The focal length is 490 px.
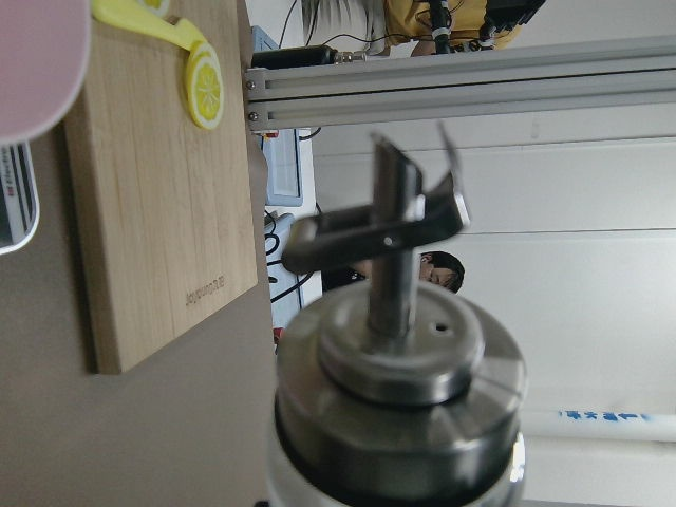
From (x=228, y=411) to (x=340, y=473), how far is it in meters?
0.36

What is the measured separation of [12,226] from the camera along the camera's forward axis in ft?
0.71

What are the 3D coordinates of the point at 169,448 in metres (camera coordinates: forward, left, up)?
(0.382, 0.133, -0.154)

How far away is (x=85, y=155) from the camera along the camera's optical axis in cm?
27.7

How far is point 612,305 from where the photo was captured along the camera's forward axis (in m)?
2.36

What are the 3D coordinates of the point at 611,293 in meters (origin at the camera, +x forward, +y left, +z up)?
(2.348, -1.308, -0.198)

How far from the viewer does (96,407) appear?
0.985 ft

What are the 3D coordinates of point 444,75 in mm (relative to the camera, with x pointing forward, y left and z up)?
(495, -106, 179)

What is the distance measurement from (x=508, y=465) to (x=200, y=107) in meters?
0.34

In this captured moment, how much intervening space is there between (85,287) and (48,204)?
0.180 ft

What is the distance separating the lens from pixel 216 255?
1.409ft

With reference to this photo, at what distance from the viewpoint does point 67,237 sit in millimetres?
279

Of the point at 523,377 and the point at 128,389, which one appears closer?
the point at 523,377

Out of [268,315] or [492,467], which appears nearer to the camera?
[492,467]

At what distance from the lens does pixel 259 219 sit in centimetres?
57.0

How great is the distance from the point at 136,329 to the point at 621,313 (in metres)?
2.55

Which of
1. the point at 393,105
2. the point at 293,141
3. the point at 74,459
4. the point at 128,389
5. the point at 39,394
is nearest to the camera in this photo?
the point at 39,394

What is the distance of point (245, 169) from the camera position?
1.636 ft

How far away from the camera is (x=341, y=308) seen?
183 mm

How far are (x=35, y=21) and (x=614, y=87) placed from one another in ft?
1.63

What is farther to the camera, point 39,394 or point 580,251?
point 580,251

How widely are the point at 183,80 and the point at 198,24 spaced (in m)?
0.06

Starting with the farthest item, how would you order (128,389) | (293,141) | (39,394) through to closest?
(293,141)
(128,389)
(39,394)
